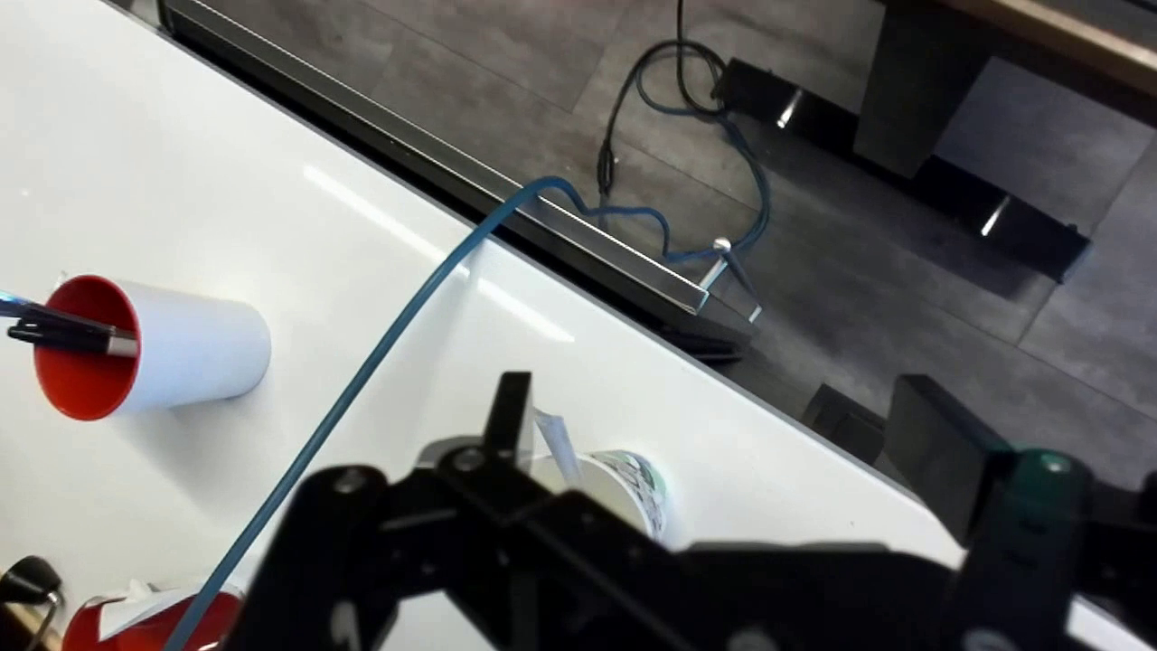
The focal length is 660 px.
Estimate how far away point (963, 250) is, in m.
1.145
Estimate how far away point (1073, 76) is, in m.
0.507
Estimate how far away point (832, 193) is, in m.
1.212
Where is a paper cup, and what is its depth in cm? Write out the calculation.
Pixel: (202, 335)
Edges: (141, 409), (163, 289)
Size in pixels = sqrt((163 - 141)**2 + (409 - 289)**2) = 122 px
True size ~ 7.8 cm
Depth = focal length * true size / size in pixels = 660 * 7.8 / 122 = 42.2 cm
